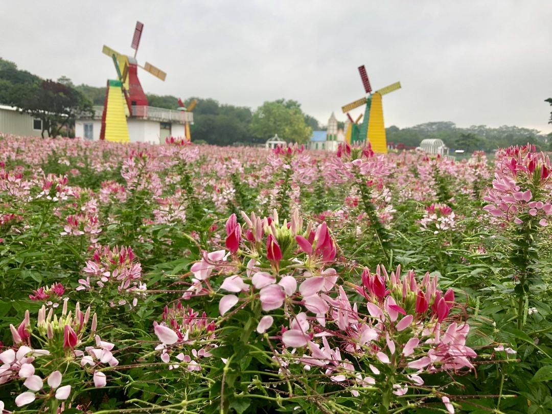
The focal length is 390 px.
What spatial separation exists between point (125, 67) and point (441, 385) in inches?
1182

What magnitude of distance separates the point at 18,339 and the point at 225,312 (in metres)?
0.68

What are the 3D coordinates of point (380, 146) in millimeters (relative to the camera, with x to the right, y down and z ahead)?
(5468, -3184, 20531)

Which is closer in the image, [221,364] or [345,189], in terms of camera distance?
[221,364]

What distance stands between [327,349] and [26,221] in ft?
10.9

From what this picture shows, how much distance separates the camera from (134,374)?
2.01 m

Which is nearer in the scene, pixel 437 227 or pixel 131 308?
pixel 131 308

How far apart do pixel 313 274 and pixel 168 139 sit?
142 inches

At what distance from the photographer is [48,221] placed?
11.3ft

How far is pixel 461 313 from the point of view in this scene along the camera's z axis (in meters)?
1.21

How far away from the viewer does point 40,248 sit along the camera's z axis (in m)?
3.06

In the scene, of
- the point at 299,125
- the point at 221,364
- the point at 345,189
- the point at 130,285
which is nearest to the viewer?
the point at 221,364

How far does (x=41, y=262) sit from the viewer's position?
2895mm

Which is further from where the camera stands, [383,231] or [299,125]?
[299,125]

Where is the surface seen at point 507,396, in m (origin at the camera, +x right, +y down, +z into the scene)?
(0.51, 0.41, 0.85)

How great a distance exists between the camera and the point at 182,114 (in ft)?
119

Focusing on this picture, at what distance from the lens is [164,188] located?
19.5 feet

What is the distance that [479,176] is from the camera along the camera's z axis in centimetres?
537

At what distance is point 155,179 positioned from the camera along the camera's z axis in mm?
4219

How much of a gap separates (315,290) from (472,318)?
937 mm

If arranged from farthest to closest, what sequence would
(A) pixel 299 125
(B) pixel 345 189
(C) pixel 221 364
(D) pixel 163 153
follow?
(A) pixel 299 125 > (D) pixel 163 153 > (B) pixel 345 189 > (C) pixel 221 364

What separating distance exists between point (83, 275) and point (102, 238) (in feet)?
2.98

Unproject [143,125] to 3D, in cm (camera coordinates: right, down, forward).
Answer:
(-1094, -673, 3222)
